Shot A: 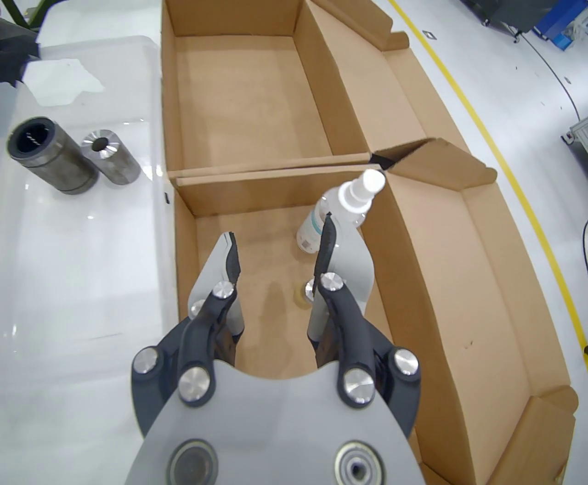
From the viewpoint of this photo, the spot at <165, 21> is 28.2cm away.
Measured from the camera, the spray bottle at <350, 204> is 15.9cm away.
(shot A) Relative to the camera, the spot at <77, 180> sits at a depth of 23.4cm.
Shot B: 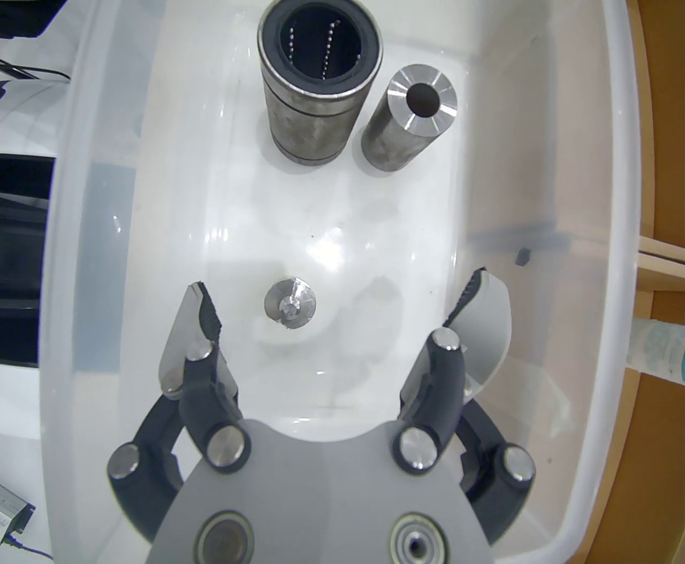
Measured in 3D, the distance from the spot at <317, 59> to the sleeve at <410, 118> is 5.6cm.
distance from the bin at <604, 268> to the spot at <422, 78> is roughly 12.0cm
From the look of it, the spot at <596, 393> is 9.4cm from the camera.
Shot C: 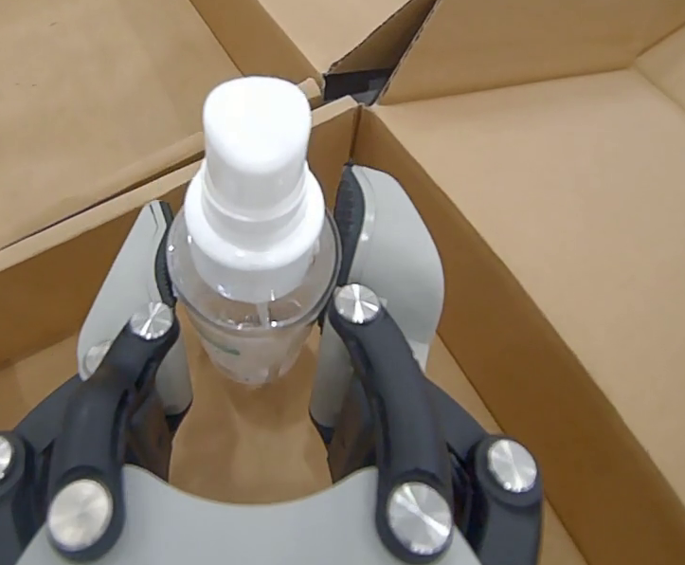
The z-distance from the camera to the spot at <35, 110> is 24.5cm.
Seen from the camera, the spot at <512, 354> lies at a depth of 17.2cm.
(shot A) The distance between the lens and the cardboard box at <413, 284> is 21.8cm.
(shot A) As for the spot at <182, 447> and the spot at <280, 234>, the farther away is the spot at <280, 234>.
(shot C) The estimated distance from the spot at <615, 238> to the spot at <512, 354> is 5.8cm.
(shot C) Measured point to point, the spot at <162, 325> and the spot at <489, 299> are 11.8cm apart.
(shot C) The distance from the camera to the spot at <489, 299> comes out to 16.8cm.
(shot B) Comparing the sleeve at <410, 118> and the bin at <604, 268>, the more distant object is the sleeve.
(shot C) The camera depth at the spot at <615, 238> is 17.7cm.
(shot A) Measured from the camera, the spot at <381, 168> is 23.8cm away.
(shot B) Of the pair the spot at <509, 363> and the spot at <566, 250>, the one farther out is the spot at <509, 363>.
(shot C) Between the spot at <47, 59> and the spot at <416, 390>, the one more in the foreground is the spot at <416, 390>.
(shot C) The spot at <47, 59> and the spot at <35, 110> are 4.5cm apart.
